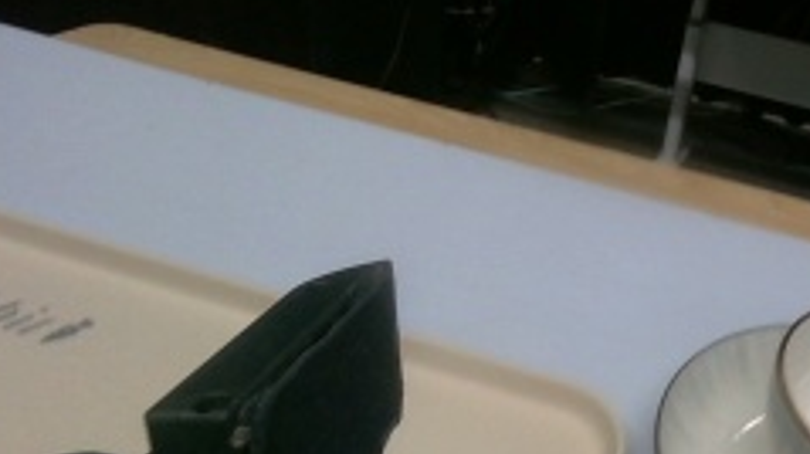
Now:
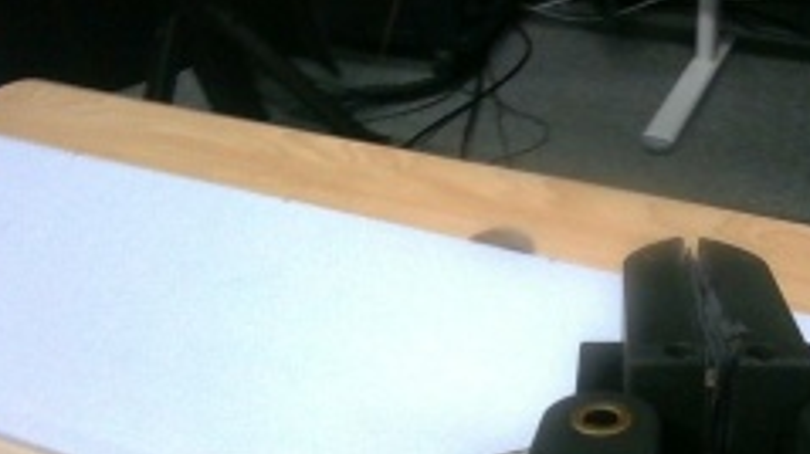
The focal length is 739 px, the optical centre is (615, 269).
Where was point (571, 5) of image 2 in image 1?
[537, 97]
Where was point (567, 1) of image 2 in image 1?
[534, 94]
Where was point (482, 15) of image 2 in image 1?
[461, 89]
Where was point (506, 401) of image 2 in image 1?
[717, 310]
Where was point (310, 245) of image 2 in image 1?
[484, 179]
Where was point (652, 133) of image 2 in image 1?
hidden
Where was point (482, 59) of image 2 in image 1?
hidden
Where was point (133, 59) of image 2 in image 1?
hidden
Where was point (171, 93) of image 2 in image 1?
hidden
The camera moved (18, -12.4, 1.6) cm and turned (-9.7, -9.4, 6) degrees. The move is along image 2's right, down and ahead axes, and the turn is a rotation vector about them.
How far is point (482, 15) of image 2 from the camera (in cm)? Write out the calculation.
In image 1: (461, 89)
Lens distortion: small
Without the rotation = (461, 89) rotated by (9.7, 9.4, -6) degrees = (554, -33)
Shift in x = 554 - 482 = 72 px
Pixels from centre = 554 - 615 = -61 px
Depth = (focal length * move right - pixels from centre * move ahead) / shift = (739 * 18 - (-61) * 1.6) / 72 = (13302 - (-97.6)) / 72 = 13399.6 / 72 = 186.1 cm
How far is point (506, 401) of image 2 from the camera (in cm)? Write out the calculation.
In image 1: (717, 310)
Lens distortion: small
Without the rotation = (717, 310) rotated by (9.7, 9.4, -6) degrees = (843, 166)
Shift in x = 843 - 506 = 337 px
Pixels from centre = 843 - 615 = 228 px
Depth = (focal length * move right - pixels from centre * move ahead) / shift = (739 * 18 - 228 * 1.6) / 337 = (13302 - 364.8) / 337 = 12937.2 / 337 = 38.4 cm
